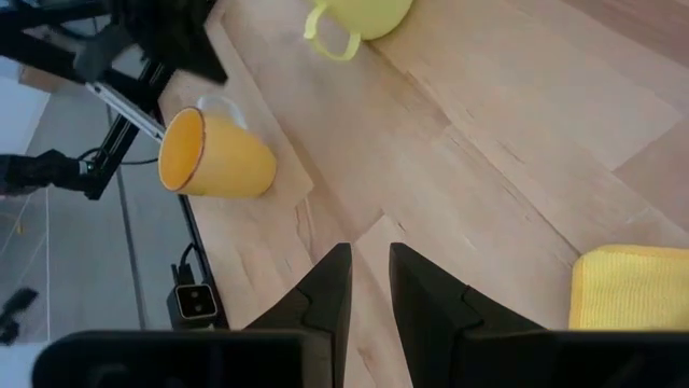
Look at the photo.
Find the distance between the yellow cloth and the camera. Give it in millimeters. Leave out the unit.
198
